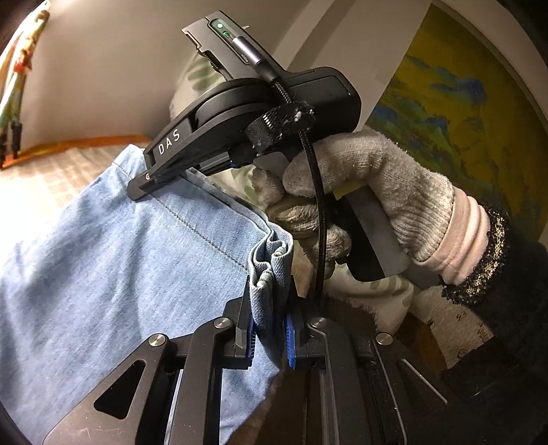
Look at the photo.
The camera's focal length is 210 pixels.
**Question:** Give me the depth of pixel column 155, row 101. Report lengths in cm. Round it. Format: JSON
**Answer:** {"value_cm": 50}

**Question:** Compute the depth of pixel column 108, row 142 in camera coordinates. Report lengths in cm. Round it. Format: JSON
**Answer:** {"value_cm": 40}

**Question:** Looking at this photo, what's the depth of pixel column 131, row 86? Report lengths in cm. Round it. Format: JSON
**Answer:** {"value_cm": 39}

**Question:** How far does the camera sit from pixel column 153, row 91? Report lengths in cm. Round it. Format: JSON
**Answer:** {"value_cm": 47}

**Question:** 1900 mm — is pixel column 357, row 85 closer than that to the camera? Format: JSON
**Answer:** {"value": true}

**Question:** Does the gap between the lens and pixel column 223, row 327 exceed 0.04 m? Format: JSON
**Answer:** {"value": true}

